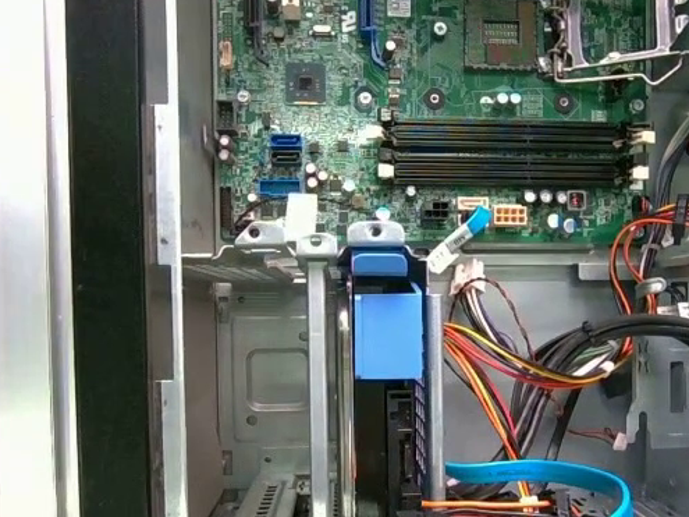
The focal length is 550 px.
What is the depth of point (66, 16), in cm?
14.3
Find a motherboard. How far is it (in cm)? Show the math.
Location: (398, 101)
Endpoints: (216, 113), (645, 113)
Size in pixels = 645 - 216 = 429 px
Physical size: about 24.3 cm
Distance = focal length * physical size / size in pixels = 550 * 24.3 / 429 = 31.2 cm
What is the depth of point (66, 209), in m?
0.309
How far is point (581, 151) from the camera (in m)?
0.312
